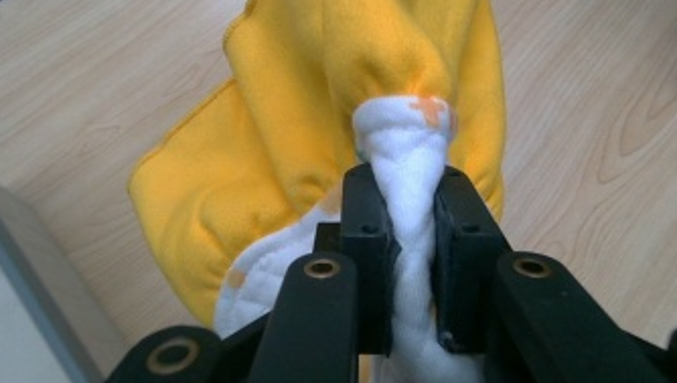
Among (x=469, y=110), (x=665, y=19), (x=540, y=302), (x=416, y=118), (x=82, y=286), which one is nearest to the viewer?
(x=540, y=302)

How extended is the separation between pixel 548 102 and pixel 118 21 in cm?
34.4

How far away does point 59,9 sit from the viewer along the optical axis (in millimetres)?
373

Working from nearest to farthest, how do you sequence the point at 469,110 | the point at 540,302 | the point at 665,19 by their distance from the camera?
the point at 540,302
the point at 469,110
the point at 665,19

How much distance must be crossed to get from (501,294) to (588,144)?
0.267 meters

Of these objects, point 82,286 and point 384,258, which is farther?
point 82,286

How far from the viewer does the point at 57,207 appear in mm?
296

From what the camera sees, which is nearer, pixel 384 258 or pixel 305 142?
pixel 384 258

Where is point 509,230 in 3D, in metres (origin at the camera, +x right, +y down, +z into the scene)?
(0.106, 0.024, 0.269)

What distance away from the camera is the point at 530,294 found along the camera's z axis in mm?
64

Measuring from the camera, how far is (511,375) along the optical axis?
0.071 metres

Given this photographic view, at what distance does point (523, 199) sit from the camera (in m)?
0.276

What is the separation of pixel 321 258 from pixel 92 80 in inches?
13.19

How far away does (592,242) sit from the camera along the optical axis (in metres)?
0.262

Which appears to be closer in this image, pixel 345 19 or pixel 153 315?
pixel 345 19

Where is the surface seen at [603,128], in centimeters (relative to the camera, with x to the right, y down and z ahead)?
(18.3, -4.3, 29.3)

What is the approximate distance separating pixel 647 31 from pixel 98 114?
42.1cm

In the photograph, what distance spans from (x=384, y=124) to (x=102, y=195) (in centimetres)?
26.3

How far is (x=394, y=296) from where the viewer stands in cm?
8.8

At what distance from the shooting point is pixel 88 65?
0.345 m

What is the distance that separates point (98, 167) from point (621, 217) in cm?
34.5

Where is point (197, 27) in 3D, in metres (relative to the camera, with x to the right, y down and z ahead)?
(-0.113, -0.133, 0.354)

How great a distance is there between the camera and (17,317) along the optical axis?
26.7 centimetres
